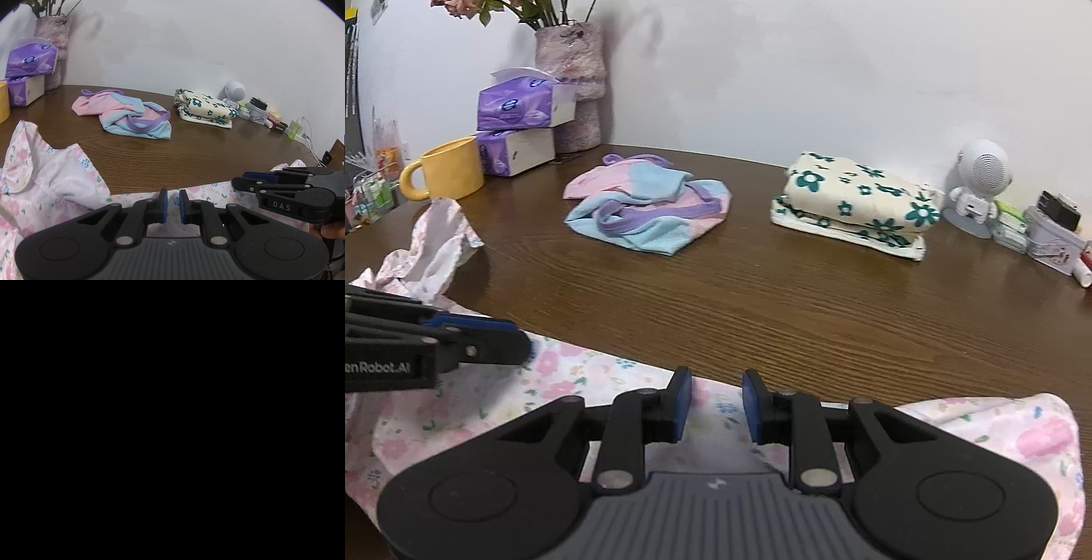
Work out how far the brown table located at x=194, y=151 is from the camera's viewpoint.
about 28 cm
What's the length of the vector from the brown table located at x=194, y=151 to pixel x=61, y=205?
about 22 cm
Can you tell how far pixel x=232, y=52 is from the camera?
about 50 cm
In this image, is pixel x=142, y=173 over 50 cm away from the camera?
no
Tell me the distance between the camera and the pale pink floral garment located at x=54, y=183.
about 13 cm
